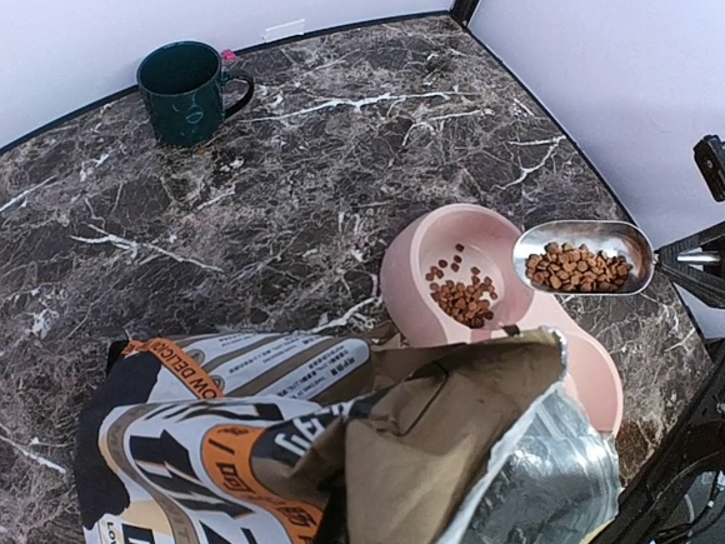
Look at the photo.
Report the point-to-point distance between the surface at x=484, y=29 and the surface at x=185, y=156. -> Somewhere around 0.585 meters.
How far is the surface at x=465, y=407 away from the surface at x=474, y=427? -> Around 0.006 meters.
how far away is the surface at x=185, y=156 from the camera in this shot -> Approximately 0.428 meters.
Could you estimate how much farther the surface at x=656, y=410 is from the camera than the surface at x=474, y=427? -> 0.348 meters.
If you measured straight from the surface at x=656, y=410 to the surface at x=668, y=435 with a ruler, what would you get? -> ~0.039 meters
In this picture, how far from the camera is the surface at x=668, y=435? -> It's roughly 0.414 meters from the lens.
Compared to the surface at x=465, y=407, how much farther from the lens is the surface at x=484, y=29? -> Around 0.602 meters, I think.
